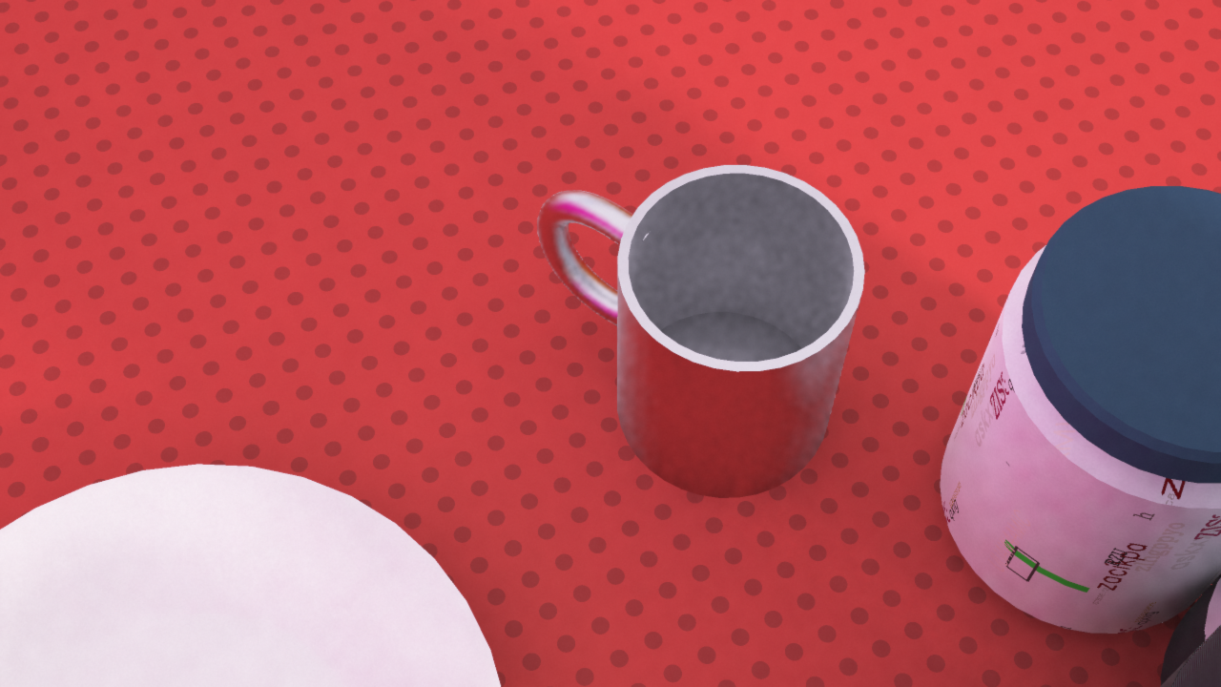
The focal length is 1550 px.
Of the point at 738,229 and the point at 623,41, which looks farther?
the point at 623,41

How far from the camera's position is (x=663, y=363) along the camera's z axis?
1.421ft

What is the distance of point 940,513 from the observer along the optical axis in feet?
1.60

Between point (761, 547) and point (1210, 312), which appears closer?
point (1210, 312)

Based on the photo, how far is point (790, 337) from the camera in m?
0.52

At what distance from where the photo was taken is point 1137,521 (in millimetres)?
397

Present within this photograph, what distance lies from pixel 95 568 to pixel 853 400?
243mm

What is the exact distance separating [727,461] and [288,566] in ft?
0.45

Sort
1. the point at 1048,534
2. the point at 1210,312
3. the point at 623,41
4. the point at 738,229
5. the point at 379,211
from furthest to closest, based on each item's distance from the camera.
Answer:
the point at 623,41 > the point at 379,211 > the point at 738,229 > the point at 1048,534 > the point at 1210,312

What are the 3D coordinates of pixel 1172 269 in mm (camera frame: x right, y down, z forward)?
(144, -19, 397)

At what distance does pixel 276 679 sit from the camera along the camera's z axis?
458 mm

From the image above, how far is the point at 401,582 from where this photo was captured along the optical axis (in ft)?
1.50

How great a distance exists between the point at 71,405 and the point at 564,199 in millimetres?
179

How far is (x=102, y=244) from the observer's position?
541mm

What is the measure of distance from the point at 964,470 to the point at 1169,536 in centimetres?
6.9

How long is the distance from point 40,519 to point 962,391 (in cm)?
29.2

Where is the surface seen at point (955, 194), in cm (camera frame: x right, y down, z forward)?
(12.2, -5.3, 55.1)

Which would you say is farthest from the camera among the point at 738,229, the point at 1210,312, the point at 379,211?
the point at 379,211

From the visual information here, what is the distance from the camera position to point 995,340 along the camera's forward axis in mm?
421

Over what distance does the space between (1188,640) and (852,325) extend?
0.431ft

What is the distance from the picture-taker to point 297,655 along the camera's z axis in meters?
0.46

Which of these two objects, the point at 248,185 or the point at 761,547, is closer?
the point at 761,547

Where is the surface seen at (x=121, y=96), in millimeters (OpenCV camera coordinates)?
(-181, -91, 574)
